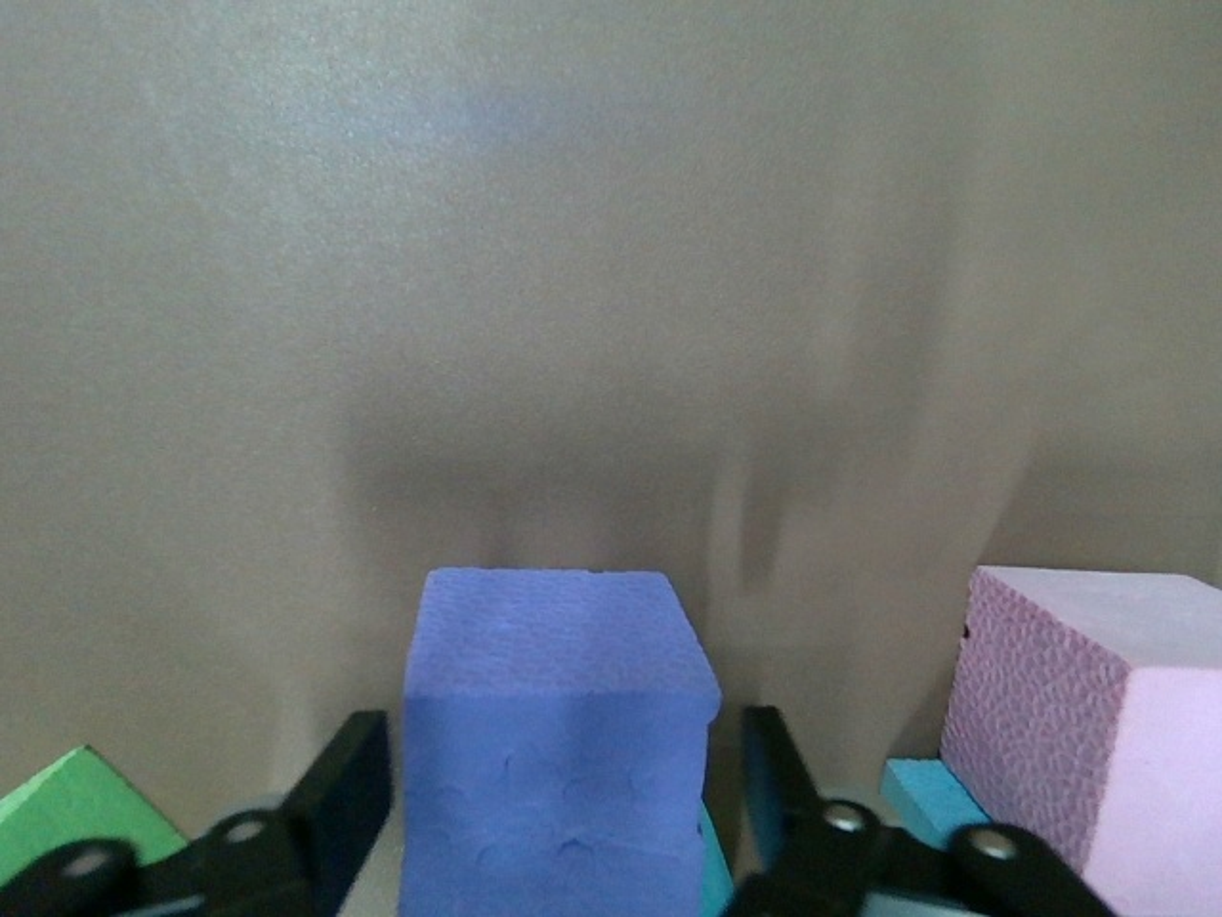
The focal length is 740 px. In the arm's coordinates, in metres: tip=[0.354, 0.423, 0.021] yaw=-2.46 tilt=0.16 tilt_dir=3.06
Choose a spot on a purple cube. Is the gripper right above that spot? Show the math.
Purple cube: at (556, 734)
Spot straight below the gripper: (566, 730)
Gap right in the image ~ -0.003 m
Gap up in the image ~ 0.020 m
Image right, in the arm's axes = (cos(yaw), sin(yaw)) = (cos(-2.46), sin(-2.46)) = (-0.777, -0.630)
Image up, in the arm's axes = (-sin(yaw), cos(yaw)) = (0.630, -0.777)
Move = gap right * image right + gap up * image up = -0.003 * (-0.777, -0.630) + 0.020 * (0.630, -0.777) = (0.015, -0.014) m
Goal = tip + move = (0.354, 0.423) + (0.015, -0.014) = (0.369, 0.409) m
Distance to move = sqrt(0.015**2 + (-0.014)**2) = 0.021 m
Lined up (within 0.02 m)? 0.021 >= 0.02, so no
